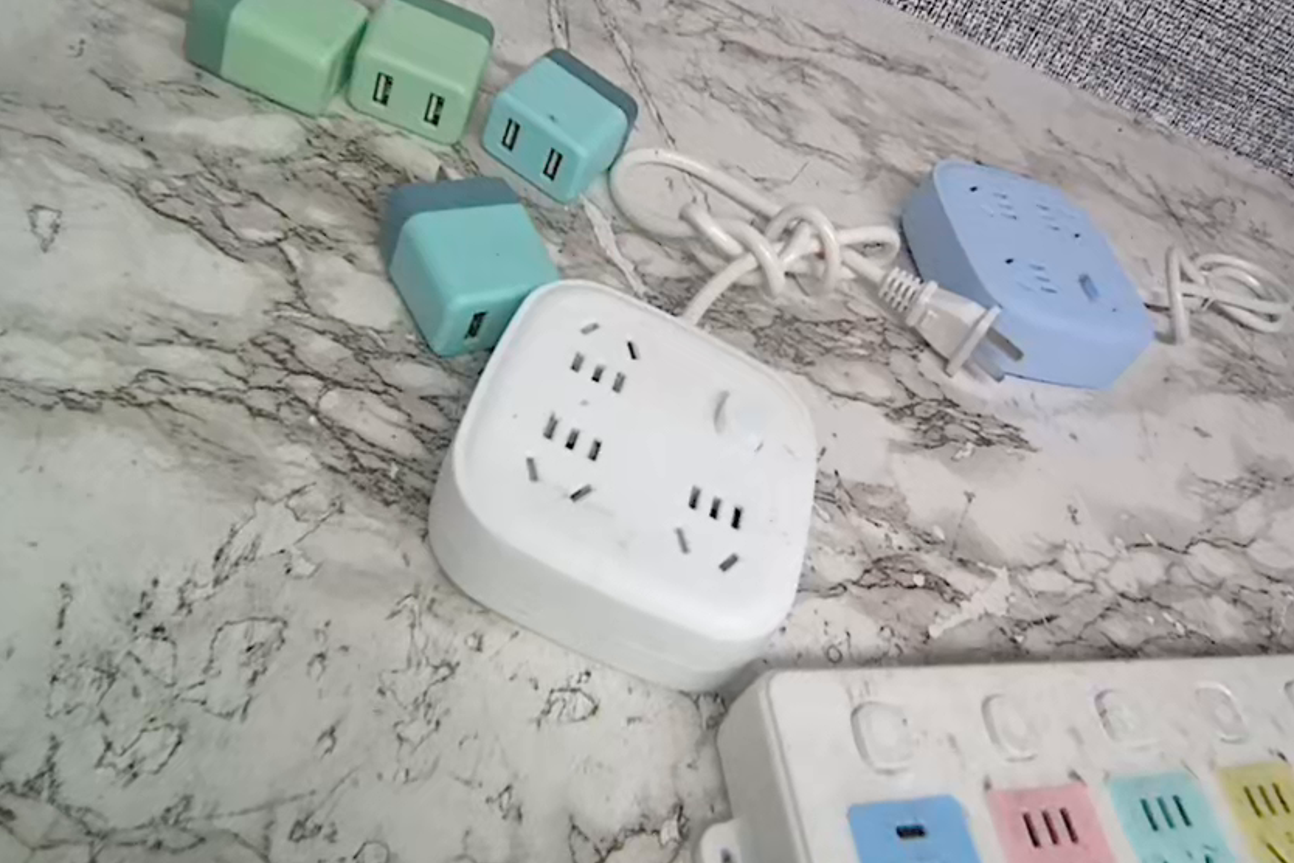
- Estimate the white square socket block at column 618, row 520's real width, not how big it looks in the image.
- 93 mm
